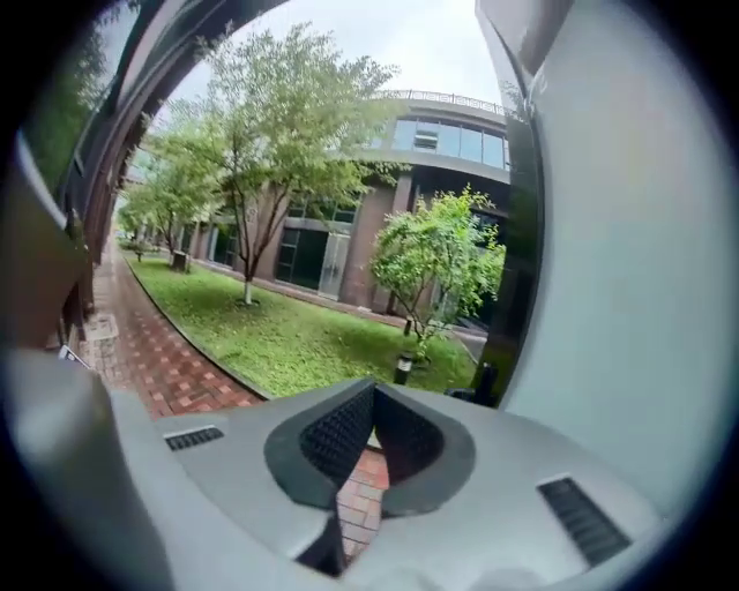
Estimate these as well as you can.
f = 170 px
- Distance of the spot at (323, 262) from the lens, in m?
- The camera is 6.747 meters from the spot at (323, 262).
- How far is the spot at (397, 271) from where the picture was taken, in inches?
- The camera is 90.3 inches from the spot at (397, 271).
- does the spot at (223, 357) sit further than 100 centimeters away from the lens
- Yes
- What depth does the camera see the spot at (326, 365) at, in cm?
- Roughly 210.8 centimeters.
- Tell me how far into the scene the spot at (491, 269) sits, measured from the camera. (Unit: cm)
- The depth is 194.2 centimeters.
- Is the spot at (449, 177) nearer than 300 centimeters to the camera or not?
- No
